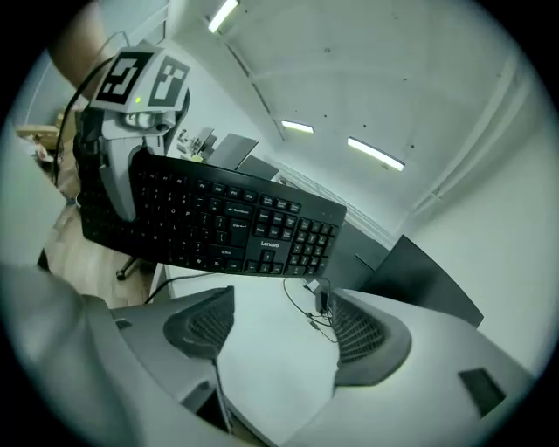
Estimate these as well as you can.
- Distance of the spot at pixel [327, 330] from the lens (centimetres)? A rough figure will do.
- 39 centimetres
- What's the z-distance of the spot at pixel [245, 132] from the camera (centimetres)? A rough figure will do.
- 371 centimetres
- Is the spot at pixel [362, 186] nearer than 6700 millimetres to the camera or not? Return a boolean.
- True
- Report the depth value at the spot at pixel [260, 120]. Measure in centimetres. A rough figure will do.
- 373 centimetres
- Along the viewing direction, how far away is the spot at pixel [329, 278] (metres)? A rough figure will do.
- 0.60 metres
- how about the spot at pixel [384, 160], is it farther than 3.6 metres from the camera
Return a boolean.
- False
